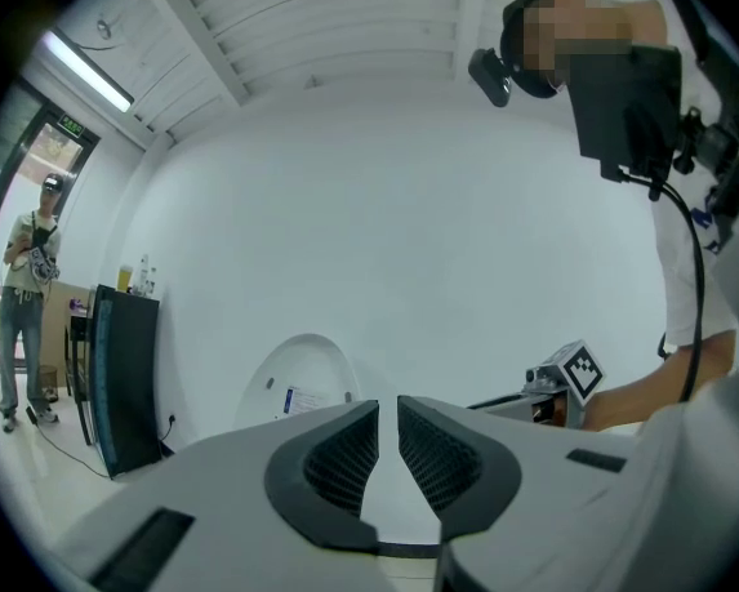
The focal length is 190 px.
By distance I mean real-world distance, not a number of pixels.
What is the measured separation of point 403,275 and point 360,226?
259 mm

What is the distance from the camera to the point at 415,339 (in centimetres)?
61.7

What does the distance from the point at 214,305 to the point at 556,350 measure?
1.437 metres

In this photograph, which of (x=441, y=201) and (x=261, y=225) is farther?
(x=261, y=225)

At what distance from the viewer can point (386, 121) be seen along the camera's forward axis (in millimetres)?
849

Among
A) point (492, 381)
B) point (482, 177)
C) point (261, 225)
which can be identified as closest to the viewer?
point (492, 381)

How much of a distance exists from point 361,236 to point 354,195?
0.206 m

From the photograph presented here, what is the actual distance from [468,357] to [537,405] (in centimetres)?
42.4

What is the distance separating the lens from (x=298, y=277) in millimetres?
742

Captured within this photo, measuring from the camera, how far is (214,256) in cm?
85.7

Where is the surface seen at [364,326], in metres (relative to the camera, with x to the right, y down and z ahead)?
(-0.018, 0.105, 0.658)

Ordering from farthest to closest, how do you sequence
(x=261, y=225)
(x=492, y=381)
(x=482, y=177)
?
(x=261, y=225) → (x=482, y=177) → (x=492, y=381)

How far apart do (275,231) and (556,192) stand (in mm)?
1306

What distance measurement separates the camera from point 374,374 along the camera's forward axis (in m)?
0.620

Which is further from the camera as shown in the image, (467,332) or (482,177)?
(482,177)

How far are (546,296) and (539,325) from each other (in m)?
0.117

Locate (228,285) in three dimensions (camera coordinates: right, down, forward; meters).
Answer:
(-0.644, -0.051, 0.803)

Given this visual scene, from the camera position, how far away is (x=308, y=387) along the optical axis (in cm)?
57.4

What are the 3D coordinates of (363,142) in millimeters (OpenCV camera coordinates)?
(-46, -766, 837)

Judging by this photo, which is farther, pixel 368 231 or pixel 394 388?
pixel 368 231

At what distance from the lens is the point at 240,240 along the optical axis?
0.842 metres

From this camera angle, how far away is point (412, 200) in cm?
72.1

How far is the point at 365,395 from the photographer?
24.02 inches
